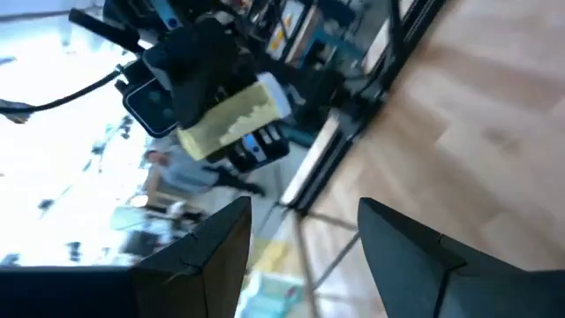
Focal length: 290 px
the spot at pixel <335, 164> observed depth: 0.68m
additional distance the spot at pixel <32, 28> beyond the spot at pixel <513, 241>: 3.11m
viewer distance to the spot at pixel <309, 74>: 0.59m
the spot at pixel <126, 216> camera distance: 4.10m
the spot at pixel <146, 210> z distance from camera: 4.26m
line length the spot at pixel <513, 241> to the spot at pixel <335, 164>: 0.41m
Euclidean the spot at pixel <309, 74>–the spot at pixel <32, 28>: 4.40m
camera range to the spot at pixel <29, 250>: 3.49m
